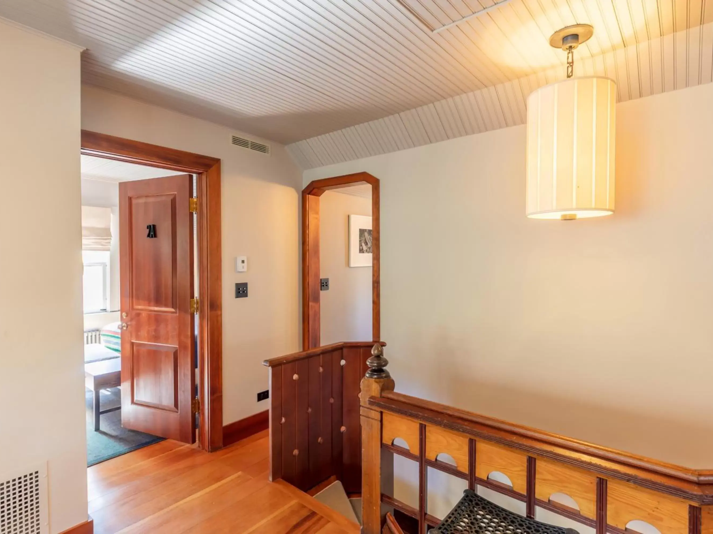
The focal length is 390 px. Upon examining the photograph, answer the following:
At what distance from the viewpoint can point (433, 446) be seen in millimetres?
1483

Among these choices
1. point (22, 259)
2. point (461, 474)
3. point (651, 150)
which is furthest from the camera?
point (651, 150)

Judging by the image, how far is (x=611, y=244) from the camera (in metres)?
2.16

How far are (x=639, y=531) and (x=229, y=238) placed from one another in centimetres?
308

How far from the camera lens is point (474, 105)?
95.4 inches

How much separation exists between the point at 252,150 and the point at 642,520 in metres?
3.12

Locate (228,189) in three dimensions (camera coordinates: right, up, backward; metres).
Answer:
(-0.98, 0.59, -2.98)

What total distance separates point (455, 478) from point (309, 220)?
2.33m

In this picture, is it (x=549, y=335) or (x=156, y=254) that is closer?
(x=549, y=335)

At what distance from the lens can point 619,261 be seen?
7.00 ft

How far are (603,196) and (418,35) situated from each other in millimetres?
1052

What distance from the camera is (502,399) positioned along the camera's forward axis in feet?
8.26

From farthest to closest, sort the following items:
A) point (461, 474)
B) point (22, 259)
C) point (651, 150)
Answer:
point (651, 150), point (22, 259), point (461, 474)

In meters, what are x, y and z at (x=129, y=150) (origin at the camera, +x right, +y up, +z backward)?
(-1.42, 0.72, -2.42)

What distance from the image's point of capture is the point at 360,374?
281 centimetres

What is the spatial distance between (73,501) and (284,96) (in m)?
2.41

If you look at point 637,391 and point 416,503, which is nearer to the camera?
point 637,391

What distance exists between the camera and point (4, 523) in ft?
5.35

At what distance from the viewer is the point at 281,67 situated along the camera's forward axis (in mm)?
2018

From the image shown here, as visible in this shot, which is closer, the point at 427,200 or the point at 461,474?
the point at 461,474

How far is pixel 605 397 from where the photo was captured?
7.12 feet

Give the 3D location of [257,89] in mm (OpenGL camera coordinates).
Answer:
(-580, 1041, -2281)

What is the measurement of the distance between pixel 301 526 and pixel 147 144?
8.01ft
